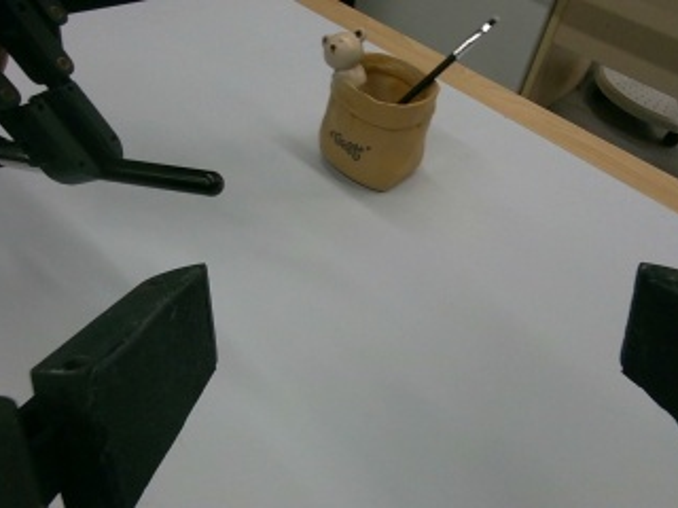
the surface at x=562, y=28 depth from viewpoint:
52.6 inches
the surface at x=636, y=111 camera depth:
63.9 inches
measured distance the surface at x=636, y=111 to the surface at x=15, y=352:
77.4 inches
